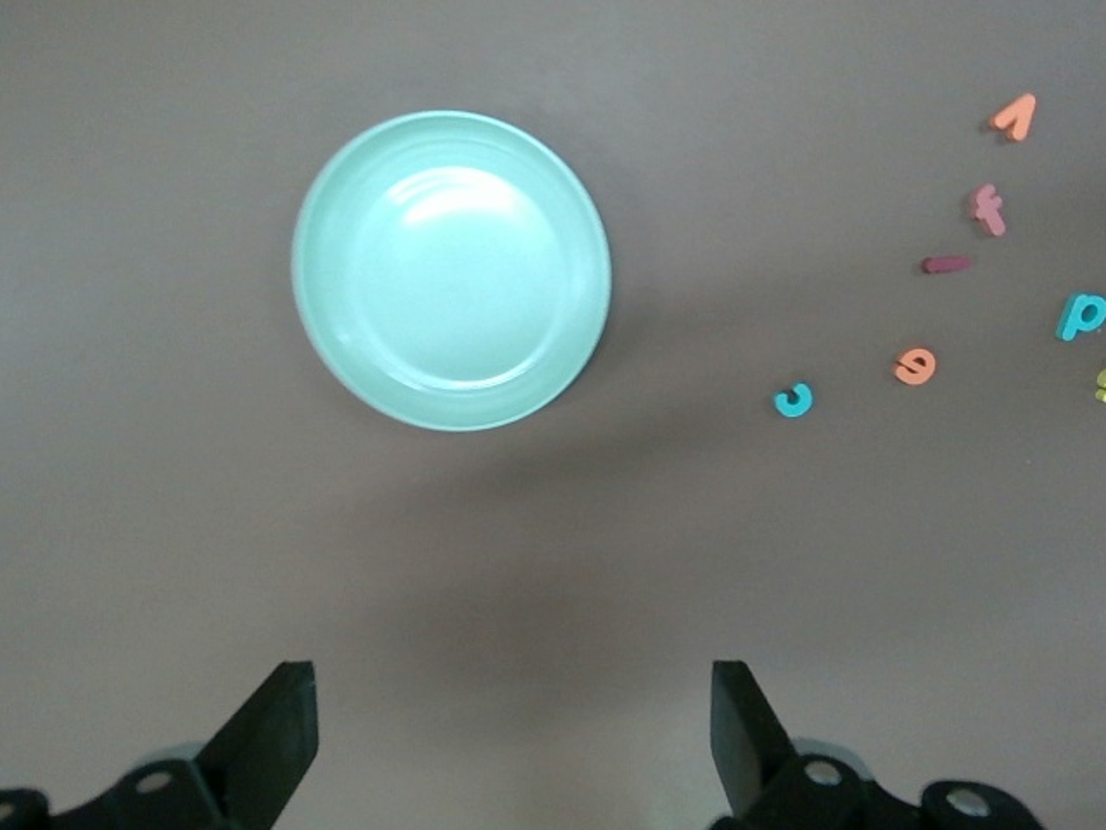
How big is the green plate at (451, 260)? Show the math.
Physical size ≈ 19.7 cm
Opposite edges: (292, 270), (609, 270)
Size in pixels = 609 - 292 = 317 px
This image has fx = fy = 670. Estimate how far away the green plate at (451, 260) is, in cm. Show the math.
Depth = focal length · physical size / size in pixels = 670 · 19.7 / 317 = 41.6 cm
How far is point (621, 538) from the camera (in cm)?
50.0
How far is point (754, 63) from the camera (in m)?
0.404
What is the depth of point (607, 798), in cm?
57.5
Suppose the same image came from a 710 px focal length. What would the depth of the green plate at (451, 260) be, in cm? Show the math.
Depth = focal length · physical size / size in pixels = 710 · 19.7 / 317 = 44.1 cm
